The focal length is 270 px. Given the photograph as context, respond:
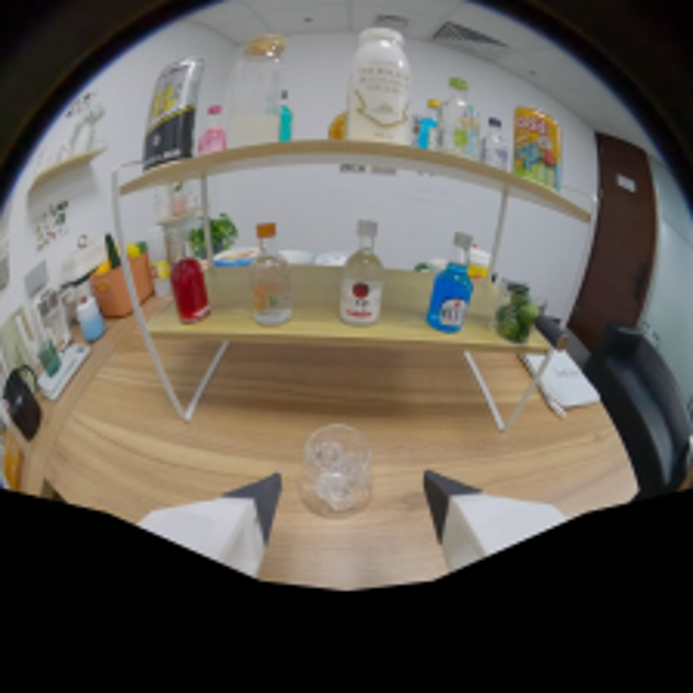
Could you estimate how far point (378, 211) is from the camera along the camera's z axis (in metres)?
1.823

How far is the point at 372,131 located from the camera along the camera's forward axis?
0.154 meters

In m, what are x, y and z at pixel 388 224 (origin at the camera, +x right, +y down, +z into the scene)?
(0.315, -0.941, 1.882)

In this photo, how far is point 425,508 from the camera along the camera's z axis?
0.855 feet

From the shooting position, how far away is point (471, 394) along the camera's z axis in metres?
0.416

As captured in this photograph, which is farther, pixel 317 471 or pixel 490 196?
pixel 490 196

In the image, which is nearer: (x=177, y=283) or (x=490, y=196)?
(x=177, y=283)

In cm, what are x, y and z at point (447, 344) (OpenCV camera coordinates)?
(9.8, -0.3, 25.3)

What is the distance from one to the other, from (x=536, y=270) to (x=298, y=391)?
102.85 inches

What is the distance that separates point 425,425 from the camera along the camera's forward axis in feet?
1.194

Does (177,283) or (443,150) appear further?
(177,283)

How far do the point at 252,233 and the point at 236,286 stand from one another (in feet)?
6.144

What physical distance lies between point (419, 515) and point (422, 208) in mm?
2039

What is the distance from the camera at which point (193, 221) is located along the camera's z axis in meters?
1.364

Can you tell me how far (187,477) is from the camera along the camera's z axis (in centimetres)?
26.6

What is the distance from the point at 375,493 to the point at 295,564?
0.126 meters

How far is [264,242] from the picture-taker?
217mm

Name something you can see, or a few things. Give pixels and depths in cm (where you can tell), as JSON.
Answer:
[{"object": "white wire-frame rack", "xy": [208, 378]}, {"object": "wooden table", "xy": [187, 450], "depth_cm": 30.0}, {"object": "red label", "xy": [363, 279], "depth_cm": 23.3}, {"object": "blue bottle", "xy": [450, 292], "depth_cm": 23.9}, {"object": "orange cap", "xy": [267, 230], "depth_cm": 21.1}, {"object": "large white jar", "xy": [378, 85]}]
